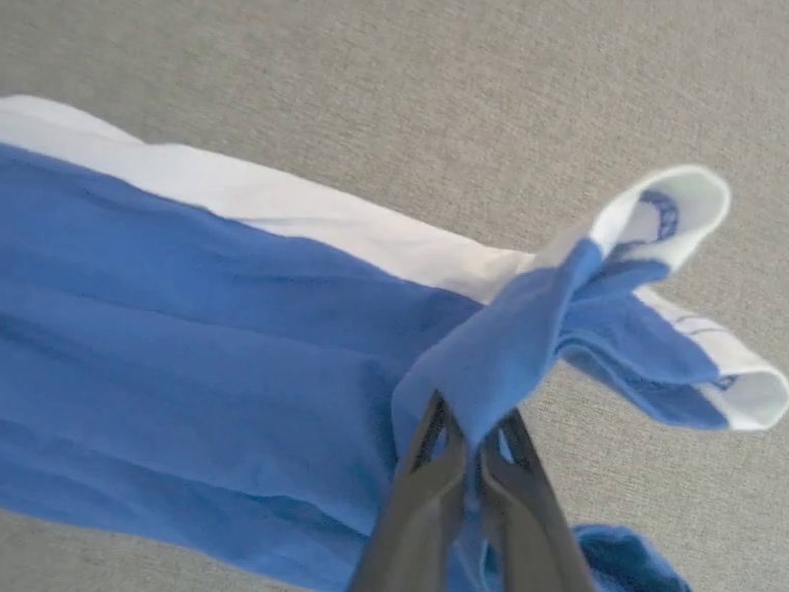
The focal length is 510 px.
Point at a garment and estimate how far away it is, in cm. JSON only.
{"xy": [137, 336], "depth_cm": 15.9}
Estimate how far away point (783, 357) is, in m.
0.246
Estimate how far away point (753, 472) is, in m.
0.243
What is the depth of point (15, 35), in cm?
17.1
